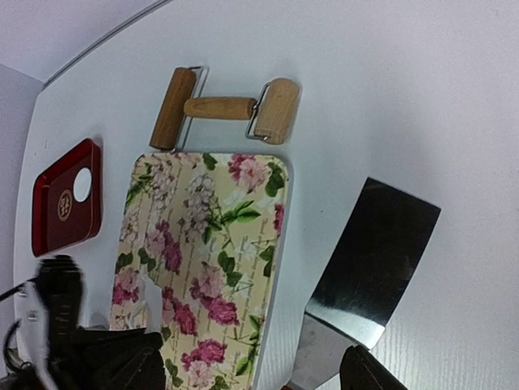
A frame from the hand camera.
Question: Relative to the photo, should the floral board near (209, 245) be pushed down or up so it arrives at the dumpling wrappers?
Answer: up

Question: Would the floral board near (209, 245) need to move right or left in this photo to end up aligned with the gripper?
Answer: right

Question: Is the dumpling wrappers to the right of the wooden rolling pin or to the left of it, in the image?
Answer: left

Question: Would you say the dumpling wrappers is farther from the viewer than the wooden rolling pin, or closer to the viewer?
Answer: farther

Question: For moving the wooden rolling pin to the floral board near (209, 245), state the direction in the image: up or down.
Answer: down

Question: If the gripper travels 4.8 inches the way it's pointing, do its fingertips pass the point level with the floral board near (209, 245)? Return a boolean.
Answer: False

